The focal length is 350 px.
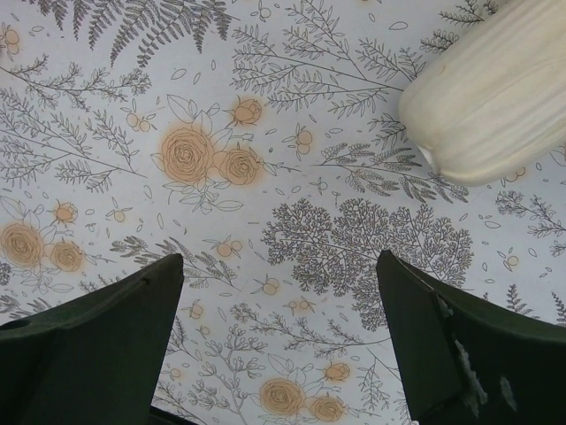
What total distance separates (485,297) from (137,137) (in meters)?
0.288

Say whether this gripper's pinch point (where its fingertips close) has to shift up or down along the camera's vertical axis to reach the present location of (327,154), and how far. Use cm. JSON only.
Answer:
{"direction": "up", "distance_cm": 6.3}

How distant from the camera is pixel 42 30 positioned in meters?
0.248

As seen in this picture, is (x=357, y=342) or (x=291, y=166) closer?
(x=291, y=166)

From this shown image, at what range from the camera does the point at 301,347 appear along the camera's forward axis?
0.947 ft

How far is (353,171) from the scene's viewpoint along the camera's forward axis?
24.8 cm

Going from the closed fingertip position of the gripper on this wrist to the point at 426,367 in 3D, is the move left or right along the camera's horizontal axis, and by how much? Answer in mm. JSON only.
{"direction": "right", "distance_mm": 42}

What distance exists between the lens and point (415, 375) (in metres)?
0.107

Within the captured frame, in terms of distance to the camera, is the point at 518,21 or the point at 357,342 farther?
the point at 357,342

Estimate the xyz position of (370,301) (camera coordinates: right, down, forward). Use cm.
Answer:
(6.8, 6.6, 27.1)

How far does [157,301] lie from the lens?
0.119 meters

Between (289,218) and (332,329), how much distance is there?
0.099 m

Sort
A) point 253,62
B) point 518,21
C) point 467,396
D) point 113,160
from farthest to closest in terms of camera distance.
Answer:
point 113,160 > point 253,62 > point 518,21 > point 467,396

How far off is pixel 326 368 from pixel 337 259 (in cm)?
9.8

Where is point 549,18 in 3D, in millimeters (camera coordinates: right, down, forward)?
(115, -86, 149)

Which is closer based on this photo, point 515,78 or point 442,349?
point 442,349

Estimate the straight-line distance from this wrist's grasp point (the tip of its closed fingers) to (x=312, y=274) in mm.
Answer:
127

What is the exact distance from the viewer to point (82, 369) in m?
0.076

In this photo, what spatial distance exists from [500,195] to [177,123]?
9.29 inches

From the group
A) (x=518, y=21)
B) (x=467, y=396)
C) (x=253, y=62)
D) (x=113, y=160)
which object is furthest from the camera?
(x=113, y=160)

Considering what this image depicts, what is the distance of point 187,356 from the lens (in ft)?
0.997

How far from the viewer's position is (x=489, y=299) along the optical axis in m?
0.260

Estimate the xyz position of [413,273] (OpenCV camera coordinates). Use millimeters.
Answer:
(44, 19, 117)

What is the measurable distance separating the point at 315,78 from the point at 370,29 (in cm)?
4.6

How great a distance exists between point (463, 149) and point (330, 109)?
0.097 m

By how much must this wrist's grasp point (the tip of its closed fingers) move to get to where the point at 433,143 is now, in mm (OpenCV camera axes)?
(80, -57, 31)

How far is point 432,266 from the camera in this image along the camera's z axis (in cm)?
25.8
